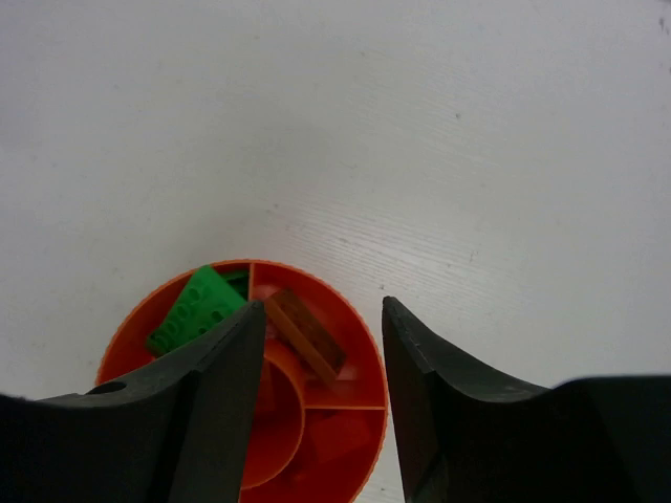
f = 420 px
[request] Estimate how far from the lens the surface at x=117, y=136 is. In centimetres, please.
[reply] The depth is 31 centimetres.
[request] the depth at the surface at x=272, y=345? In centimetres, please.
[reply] The surface at x=272, y=345 sits about 22 centimetres away.
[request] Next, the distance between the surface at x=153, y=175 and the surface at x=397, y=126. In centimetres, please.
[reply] About 19 centimetres.
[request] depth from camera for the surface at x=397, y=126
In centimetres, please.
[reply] About 33 centimetres from the camera.
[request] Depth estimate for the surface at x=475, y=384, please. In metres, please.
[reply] Estimated at 0.07 metres.
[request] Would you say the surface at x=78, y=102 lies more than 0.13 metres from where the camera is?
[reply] Yes.
